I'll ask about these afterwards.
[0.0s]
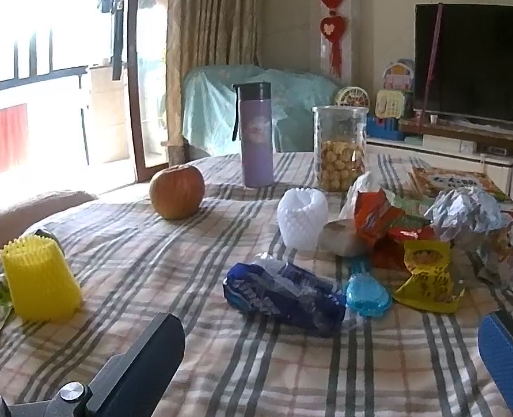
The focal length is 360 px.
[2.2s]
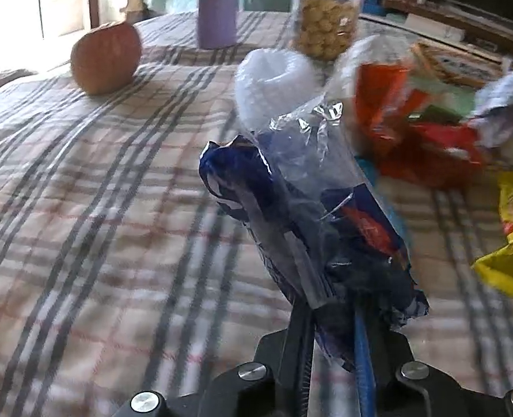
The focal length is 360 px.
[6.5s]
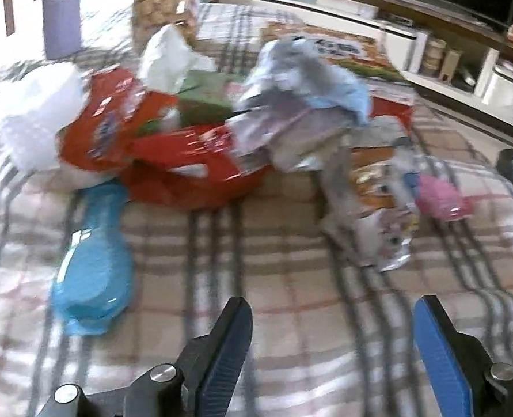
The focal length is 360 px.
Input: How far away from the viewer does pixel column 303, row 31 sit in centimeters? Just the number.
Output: 43
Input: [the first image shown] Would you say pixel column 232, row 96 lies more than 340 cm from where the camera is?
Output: no
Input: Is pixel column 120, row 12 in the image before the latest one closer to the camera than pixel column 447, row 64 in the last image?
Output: no
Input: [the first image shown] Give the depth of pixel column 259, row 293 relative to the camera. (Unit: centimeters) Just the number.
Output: 29
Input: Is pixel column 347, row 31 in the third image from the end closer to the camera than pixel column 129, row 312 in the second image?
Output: no
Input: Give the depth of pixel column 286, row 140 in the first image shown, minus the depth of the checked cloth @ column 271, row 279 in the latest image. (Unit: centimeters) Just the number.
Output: 189
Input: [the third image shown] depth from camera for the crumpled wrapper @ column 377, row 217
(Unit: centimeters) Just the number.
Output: 17
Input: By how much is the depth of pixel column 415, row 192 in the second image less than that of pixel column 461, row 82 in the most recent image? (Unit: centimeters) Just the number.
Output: 125
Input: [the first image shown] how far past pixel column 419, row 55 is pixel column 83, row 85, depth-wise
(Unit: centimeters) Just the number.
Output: 151
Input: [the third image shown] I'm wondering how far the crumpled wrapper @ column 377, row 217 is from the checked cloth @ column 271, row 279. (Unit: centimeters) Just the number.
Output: 6
